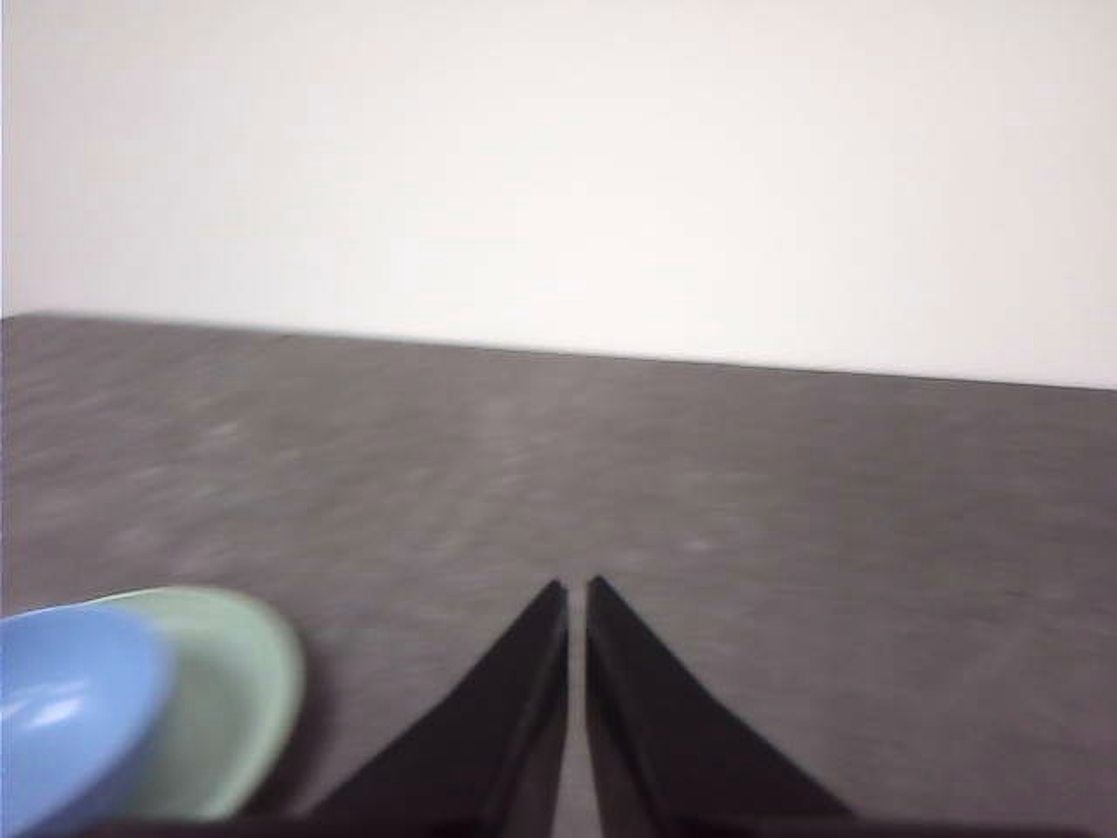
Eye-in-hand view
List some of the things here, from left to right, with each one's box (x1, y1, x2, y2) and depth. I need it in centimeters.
blue bowl: [0, 604, 175, 838], 40.3 cm
green plate: [98, 587, 304, 819], 40.3 cm

